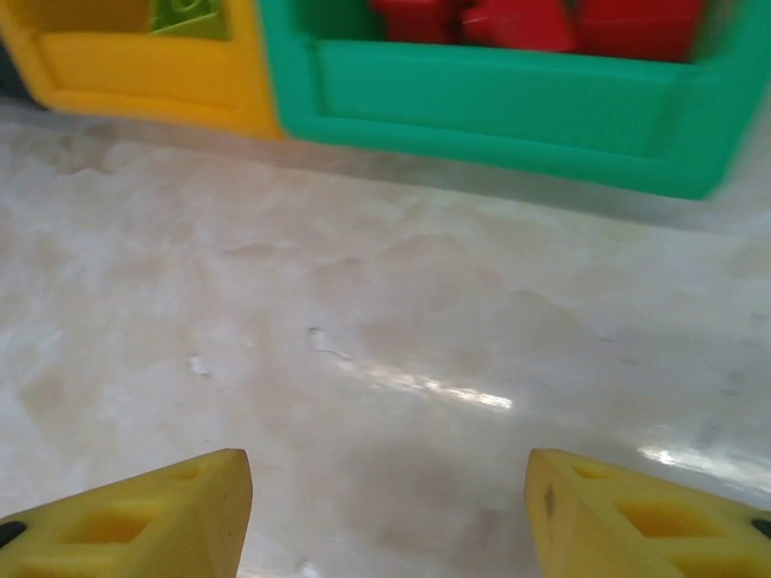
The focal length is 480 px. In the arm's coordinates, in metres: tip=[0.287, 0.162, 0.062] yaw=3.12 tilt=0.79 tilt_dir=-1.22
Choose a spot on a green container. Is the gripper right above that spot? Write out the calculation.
Green container: pixel (654, 127)
Spot straight below the gripper: (447, 457)
Error right in the picture ≈ 0.059 m
Error up in the picture ≈ 0.073 m
Picture right, in the arm's axes = (cos(yaw), sin(yaw)) = (cos(3.12), sin(3.12)) = (-1.000, 0.022)
Picture up, in the arm's axes = (-sin(yaw), cos(yaw)) = (-0.022, -1.000)
Move = error right · picture right + error up · picture up = 0.059 · (-1.000, 0.022) + 0.073 · (-0.022, -1.000) = (-0.061, -0.072) m
New position = tip + move = (0.287, 0.162) + (-0.061, -0.072) = (0.226, 0.090) m
Length of the move = √((-0.061)² + (-0.072)²) = 0.094 m
Lined up (within 0.02 m)? 0.094 ≥ 0.02, so no
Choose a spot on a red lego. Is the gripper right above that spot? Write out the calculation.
Red lego: pixel (523, 24)
Spot straight below the gripper: (447, 457)
Error right in the picture ≈ 0.034 m
Error up in the picture ≈ 0.111 m
Picture right, in the arm's axes = (cos(yaw), sin(yaw)) = (cos(3.12), sin(3.12)) = (-1.000, 0.022)
Picture up, in the arm's axes = (-sin(yaw), cos(yaw)) = (-0.022, -1.000)
Move = error right · picture right + error up · picture up = 0.034 · (-1.000, 0.022) + 0.111 · (-0.022, -1.000) = (-0.036, -0.110) m
New position = tip + move = (0.287, 0.162) + (-0.036, -0.110) = (0.251, 0.052) m
Length of the move = √((-0.036)² + (-0.110)²) = 0.116 m
Lined up (within 0.02 m)? 0.116 ≥ 0.02, so no
